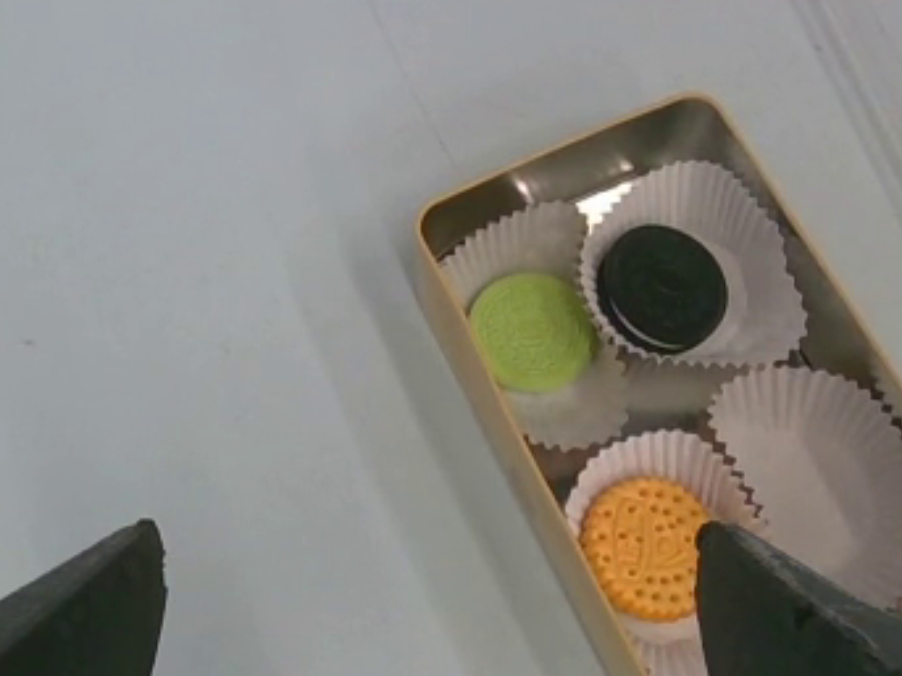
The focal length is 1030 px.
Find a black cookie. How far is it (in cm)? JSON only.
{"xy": [658, 277], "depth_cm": 35.6}
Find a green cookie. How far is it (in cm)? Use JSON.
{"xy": [529, 324], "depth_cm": 36.2}
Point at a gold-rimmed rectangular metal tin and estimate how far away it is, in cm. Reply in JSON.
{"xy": [687, 127], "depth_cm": 35.3}
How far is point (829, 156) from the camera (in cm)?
39.3
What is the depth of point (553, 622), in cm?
34.2
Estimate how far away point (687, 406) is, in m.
0.345
